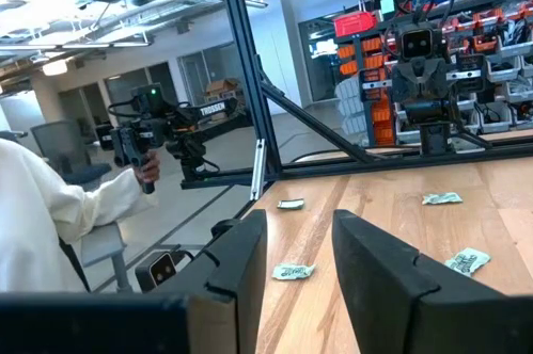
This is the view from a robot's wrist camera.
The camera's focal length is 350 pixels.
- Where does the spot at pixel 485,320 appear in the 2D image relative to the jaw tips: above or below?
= below
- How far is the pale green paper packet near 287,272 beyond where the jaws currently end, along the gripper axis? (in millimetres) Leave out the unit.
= 271
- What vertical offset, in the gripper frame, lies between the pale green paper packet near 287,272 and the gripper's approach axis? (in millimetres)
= down by 231
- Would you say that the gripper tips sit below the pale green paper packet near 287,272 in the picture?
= no
